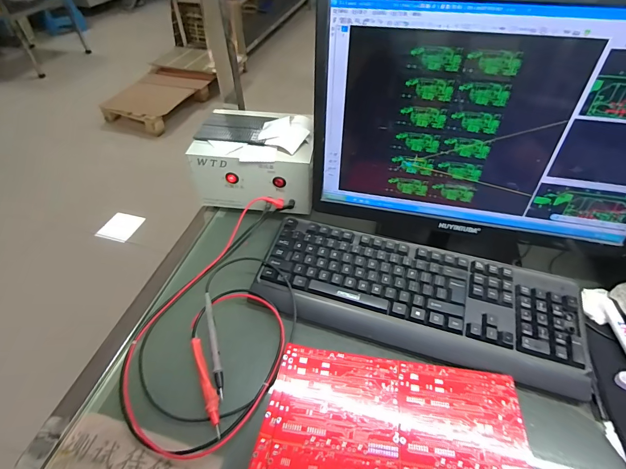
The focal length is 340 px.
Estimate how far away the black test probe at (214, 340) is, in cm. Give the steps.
Endpoints: (207, 292), (221, 402)
Real size ≈ 14.4 cm
Apparent size = √((221 − 207)² + (402 − 292)²) = 111 px
Distance from the camera = focal length × real size ÷ apparent size = 340 × 14.4 ÷ 111 = 44.1 cm
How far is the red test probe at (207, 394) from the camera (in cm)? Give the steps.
Endpoints: (196, 337), (219, 438)
Real size ≈ 12.5 cm
Apparent size = √((219 − 196)² + (438 − 337)²) = 104 px
Distance from the camera = focal length × real size ÷ apparent size = 340 × 12.5 ÷ 104 = 40.9 cm
